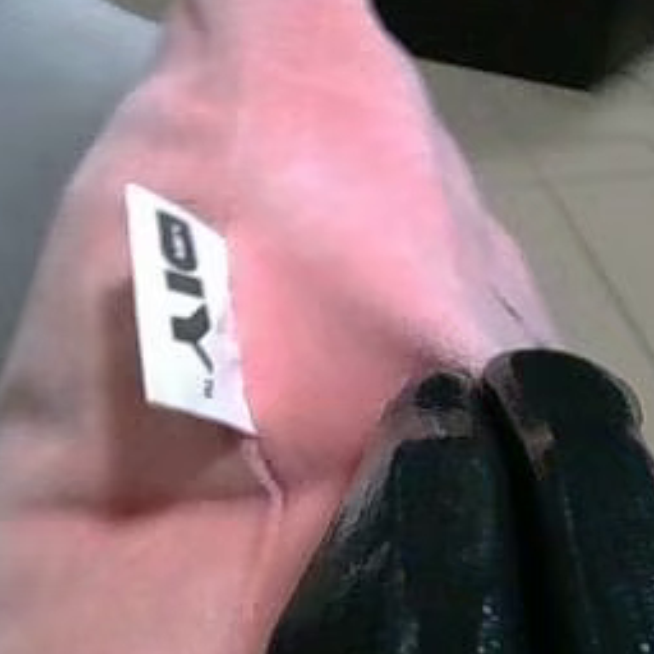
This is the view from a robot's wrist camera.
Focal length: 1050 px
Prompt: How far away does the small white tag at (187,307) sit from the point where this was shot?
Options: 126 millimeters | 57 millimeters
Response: 126 millimeters

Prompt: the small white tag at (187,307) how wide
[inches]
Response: 0.5 inches.

